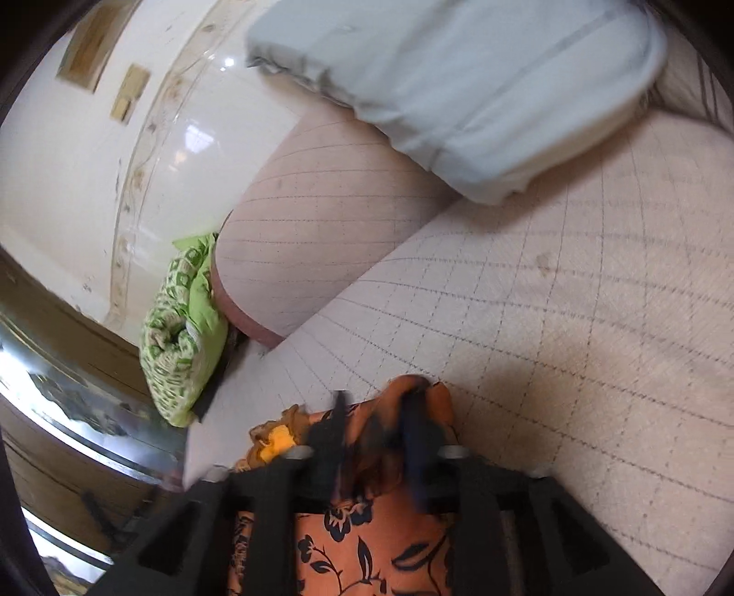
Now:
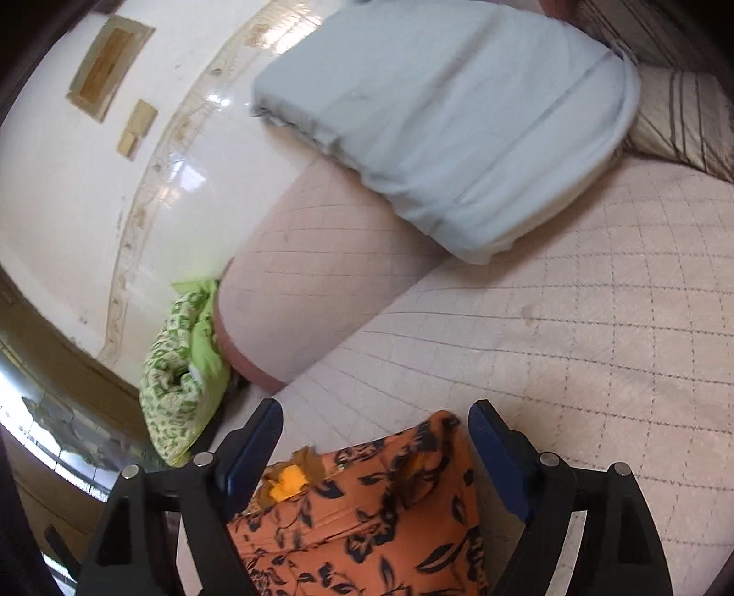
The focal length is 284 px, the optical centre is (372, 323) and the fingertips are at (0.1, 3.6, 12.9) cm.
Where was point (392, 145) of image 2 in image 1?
[384, 71]
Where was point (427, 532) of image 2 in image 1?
[404, 521]
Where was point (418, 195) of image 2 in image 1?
[413, 120]
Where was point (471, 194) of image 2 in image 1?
[477, 119]
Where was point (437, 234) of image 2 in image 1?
[438, 165]
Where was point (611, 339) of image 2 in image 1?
[642, 301]
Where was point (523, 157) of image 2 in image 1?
[537, 84]
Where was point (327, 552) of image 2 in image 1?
[307, 525]
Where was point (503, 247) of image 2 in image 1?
[516, 185]
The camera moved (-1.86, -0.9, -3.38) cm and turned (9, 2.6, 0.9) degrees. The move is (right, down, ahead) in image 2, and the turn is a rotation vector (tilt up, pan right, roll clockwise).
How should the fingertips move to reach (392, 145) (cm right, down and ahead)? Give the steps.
In image 1: (384, 71)
Lens distortion: significant, but it mostly cancels in the depth
With the camera's turn undone = (384, 71) rotated by (-9, -2.6, -0.9) degrees = (367, 142)
Disparity in x = 367 - 392 = -25 px
Pixels from centre = 367 - 372 = -5 px
Depth = (focal length · move right - pixels from centre · move ahead) / disparity = (284 · (-1.86) - (-5) · (-3.38)) / (-25) = (-528.24 - 16.9) / (-25) = -545.14 / (-25) = 21.8 cm
Right of the camera ≈ 1.8 cm
Down from the camera ≈ -16.0 cm
Offset = (right, down, depth) - fingertips = (1.8, -16.0, 21.8) - (0.1, 3.6, 12.9) = (1.7, -19.6, 8.9) cm
Would the fingertips close on that exact spot? no
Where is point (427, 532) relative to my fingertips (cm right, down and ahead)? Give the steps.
In image 1: (404, 521)
Lens distortion: too large to triangulate
Depth ≈ 14.4 cm
Right of the camera ≈ 3.6 cm
Down from the camera ≈ 13.5 cm
Offset = (right, down, depth) - fingertips = (3.6, 13.5, 14.4) - (0.1, 3.6, 12.9) = (3.5, 9.9, 1.5) cm
Would the fingertips close on that exact spot? no
